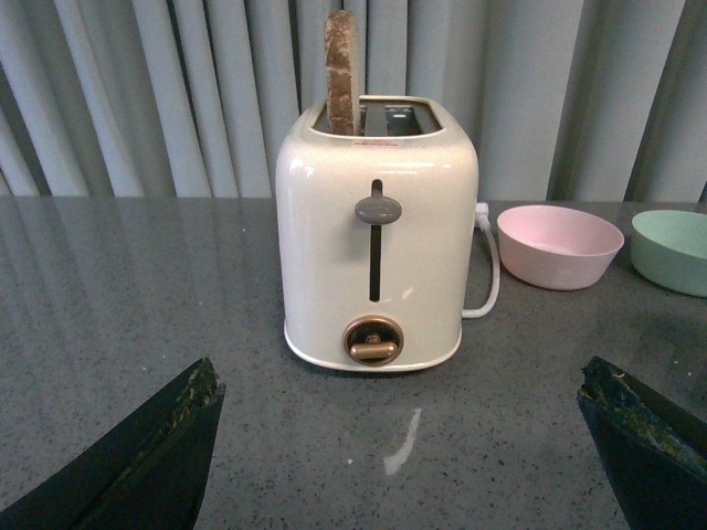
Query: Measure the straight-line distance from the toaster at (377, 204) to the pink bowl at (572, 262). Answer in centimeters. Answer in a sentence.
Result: The actual distance between the toaster at (377, 204) and the pink bowl at (572, 262) is close to 24.4 cm.
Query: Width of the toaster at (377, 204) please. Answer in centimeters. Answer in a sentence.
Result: Edge to edge, the toaster at (377, 204) spans 12.1 cm.
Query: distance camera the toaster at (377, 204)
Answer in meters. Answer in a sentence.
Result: The range from the camera to the toaster at (377, 204) is 0.232 m.
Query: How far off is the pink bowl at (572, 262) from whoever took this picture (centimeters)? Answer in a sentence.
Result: Relative to the camera, the pink bowl at (572, 262) sits at a depth of 39.1 cm.
